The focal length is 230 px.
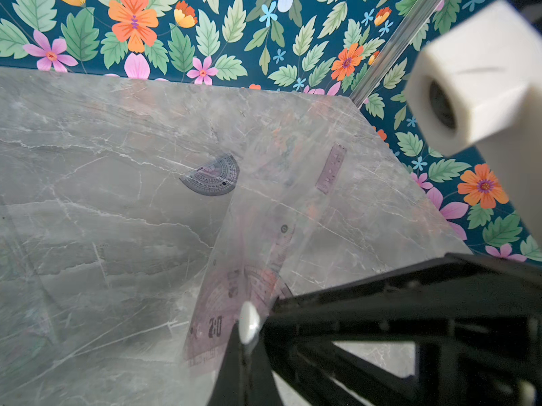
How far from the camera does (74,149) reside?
26.9 cm

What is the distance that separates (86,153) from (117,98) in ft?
0.39

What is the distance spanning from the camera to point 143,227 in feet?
0.84

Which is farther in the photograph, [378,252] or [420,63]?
[378,252]

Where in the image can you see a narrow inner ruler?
(281, 246)

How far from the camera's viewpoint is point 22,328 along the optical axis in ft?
0.56

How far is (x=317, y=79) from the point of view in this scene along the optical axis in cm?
60.4

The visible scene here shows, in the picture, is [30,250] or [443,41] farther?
[30,250]

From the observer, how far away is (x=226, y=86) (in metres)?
0.50

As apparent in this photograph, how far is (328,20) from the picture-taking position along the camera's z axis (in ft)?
1.62

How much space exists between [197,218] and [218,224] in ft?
0.09

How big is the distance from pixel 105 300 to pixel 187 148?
222mm

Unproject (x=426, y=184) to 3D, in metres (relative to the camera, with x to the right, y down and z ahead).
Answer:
(0.387, -0.042, 0.614)

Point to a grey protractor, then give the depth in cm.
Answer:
(212, 176), 33.6 cm

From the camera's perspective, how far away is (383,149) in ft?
1.96

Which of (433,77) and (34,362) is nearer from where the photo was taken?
(433,77)

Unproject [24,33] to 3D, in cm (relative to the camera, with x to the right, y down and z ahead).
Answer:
(-35.7, -23.1, 29.4)

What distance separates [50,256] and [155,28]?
1.190 feet

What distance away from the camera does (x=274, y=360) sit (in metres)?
0.09
